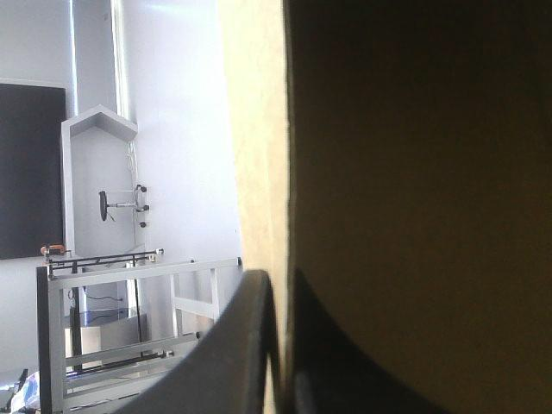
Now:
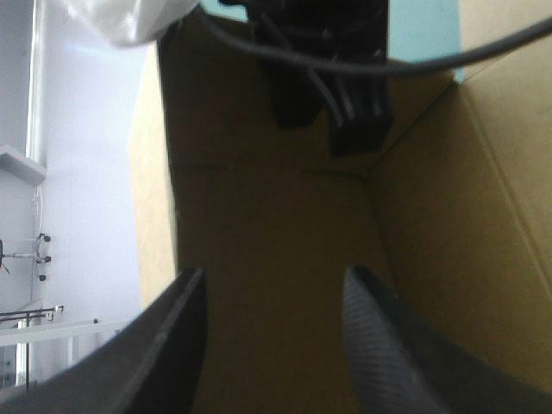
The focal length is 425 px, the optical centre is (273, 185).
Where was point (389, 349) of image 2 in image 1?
on the gripper
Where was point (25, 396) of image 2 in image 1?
on the gripper
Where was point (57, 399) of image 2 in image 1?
on the gripper
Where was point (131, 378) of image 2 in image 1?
on the gripper
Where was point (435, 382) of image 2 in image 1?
on the gripper
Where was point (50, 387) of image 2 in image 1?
on the gripper
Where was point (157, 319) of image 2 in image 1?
on the gripper
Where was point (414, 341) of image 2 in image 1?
on the gripper
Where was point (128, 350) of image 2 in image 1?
on the gripper
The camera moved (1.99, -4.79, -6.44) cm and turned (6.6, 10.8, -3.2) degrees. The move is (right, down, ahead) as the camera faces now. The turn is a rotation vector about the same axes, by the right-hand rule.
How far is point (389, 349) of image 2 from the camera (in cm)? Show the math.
Match in image 1: it moves with the camera, so can't triangulate
Estimated depth ≈ 7.9 cm
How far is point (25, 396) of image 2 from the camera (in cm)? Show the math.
Match in image 1: it moves with the camera, so can't triangulate
Estimated depth ≈ 6.2 cm
